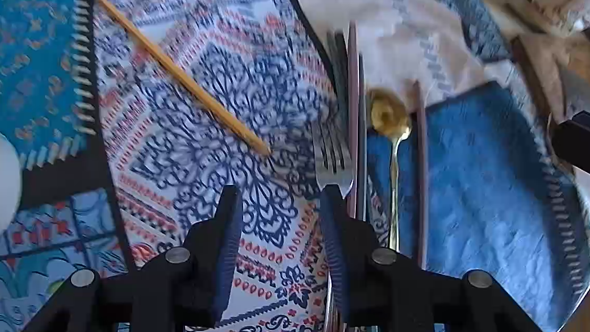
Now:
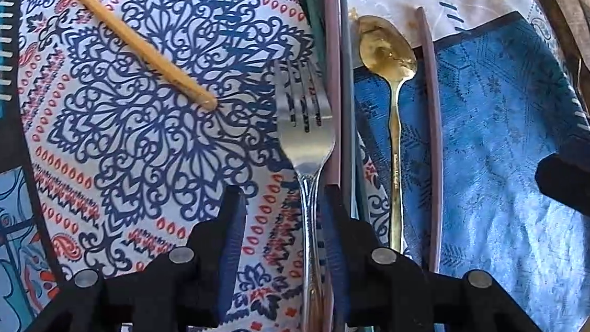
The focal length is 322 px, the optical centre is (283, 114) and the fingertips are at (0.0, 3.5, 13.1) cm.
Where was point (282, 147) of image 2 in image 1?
[317, 184]
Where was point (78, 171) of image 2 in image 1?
[158, 195]
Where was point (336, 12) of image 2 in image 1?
[356, 87]
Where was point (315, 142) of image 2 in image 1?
[340, 181]
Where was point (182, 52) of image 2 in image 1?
[242, 110]
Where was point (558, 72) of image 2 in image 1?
[526, 127]
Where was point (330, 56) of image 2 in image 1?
[351, 118]
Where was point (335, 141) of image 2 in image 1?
[353, 180]
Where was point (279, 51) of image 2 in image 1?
[314, 115]
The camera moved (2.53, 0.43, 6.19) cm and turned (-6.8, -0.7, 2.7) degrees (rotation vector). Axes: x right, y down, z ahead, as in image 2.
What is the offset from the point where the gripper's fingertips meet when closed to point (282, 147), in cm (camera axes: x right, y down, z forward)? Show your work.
In image 1: (317, 184)
Lens distortion: small
With the camera's turn undone = (317, 184) rotated by (6.8, 0.7, -2.7) degrees = (323, 143)
Shift in x = 323 - 282 = 41 px
Pixels from centre = 323 - 283 = 40 px
Depth = (focal length * move right - pixels from centre * move ahead) / shift = (322 * 2.53 - 40 * 6.19) / 41 = (814.66 - 247.6) / 41 = 567.06 / 41 = 13.8 cm
Right of the camera = (x - centre x) * depth / focal length = (282 - 283) * 13.8 / 322 = 0.0 cm
Down from the camera = (y - centre y) * depth / focal length = (147 - 114) * 13.8 / 322 = 1.4 cm
Offset = (right, down, depth) - fingertips = (0.0, 1.4, 13.8) - (0.0, 3.5, 13.1) = (0.0, -2.1, 0.7) cm
Between the fingers? maybe
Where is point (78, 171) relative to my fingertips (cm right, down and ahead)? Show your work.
In image 1: (158, 195)
Lens distortion: too large to triangulate
Estimated depth: about 13.1 cm
Right of the camera: about -10.0 cm
Down from the camera: about 2.8 cm
Offset = (right, down, depth) - fingertips = (-10.0, 2.8, 13.1) - (0.0, 3.5, 13.1) = (-10.0, -0.7, 0.0) cm
Between the fingers? no
